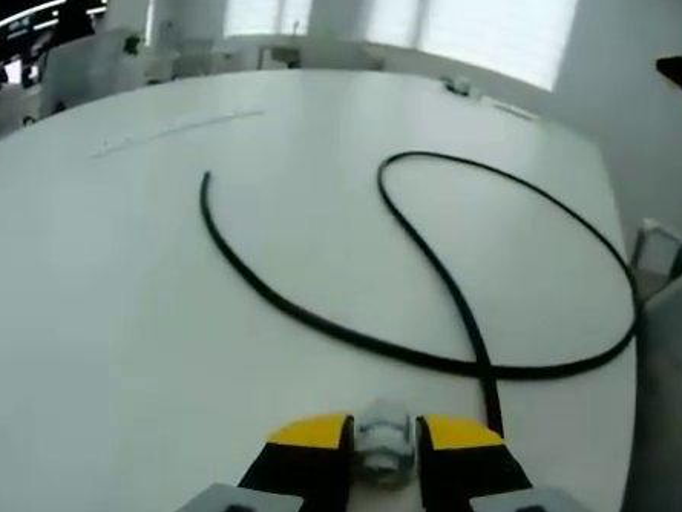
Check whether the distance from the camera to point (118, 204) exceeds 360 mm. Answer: No
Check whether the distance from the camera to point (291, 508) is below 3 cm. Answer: No
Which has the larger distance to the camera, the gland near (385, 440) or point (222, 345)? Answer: Point (222, 345)
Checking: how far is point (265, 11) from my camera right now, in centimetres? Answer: 270.3 cm
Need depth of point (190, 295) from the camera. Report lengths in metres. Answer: 0.166 m
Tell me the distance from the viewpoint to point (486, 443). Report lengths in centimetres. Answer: 7.4 cm
